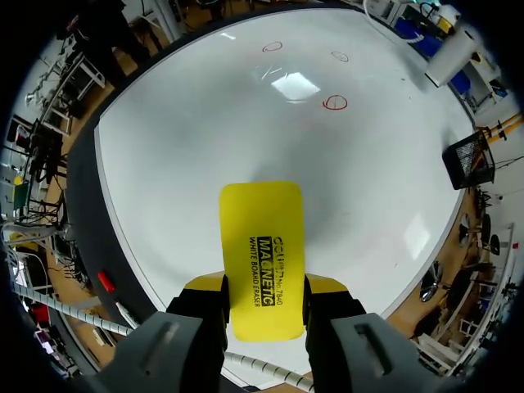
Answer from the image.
open gripper how much for the eraser at (262, 254)? A rough figure will do. About 4 centimeters
I want to know how far the eraser at (262, 254) is from the camera. A rough figure will do. About 9 centimeters
